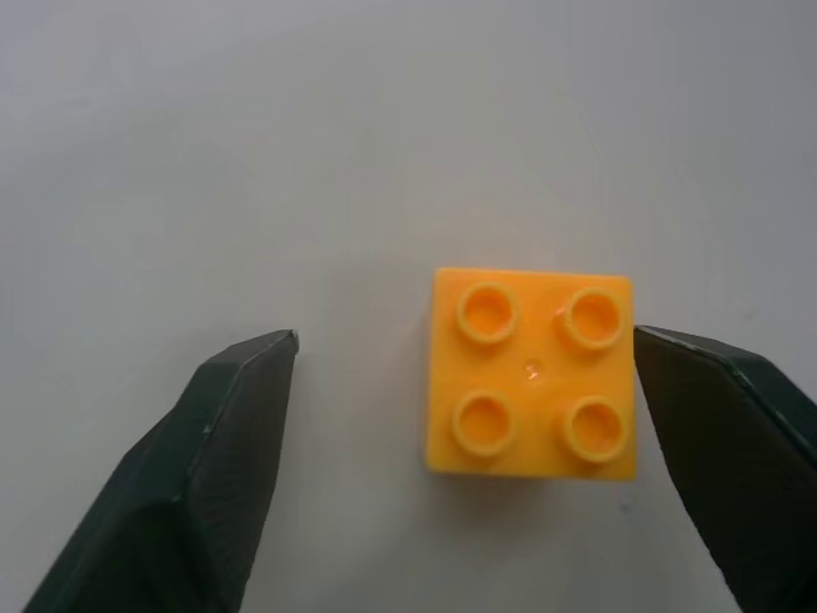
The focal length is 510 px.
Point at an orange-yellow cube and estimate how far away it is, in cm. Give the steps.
Position in the image: (531, 392)
Edge pixels: (430, 369), (633, 378)
Apparent size = √((633 − 430)² + (378 − 369)²) = 203 px
Real size ≈ 3.4 cm
Depth = focal length × real size ÷ apparent size = 510 × 3.4 ÷ 203 = 8.5 cm
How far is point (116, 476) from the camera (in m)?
0.060
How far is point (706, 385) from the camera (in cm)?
7.6
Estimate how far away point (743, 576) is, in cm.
6.7
